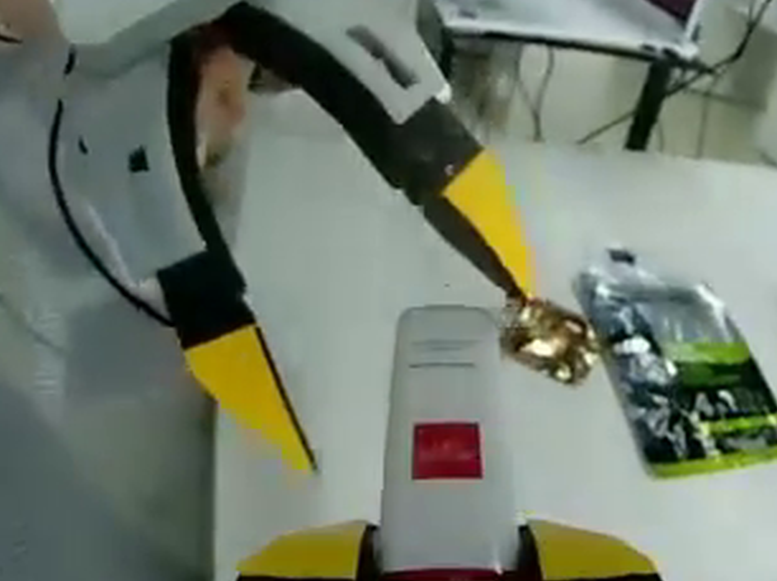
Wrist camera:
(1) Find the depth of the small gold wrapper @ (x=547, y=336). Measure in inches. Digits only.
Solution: 12.9
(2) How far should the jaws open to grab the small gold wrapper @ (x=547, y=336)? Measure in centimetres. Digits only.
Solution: 6.3
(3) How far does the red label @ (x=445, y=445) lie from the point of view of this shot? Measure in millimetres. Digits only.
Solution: 116
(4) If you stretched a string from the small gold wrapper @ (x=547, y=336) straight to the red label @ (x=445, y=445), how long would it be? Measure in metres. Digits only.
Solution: 0.219
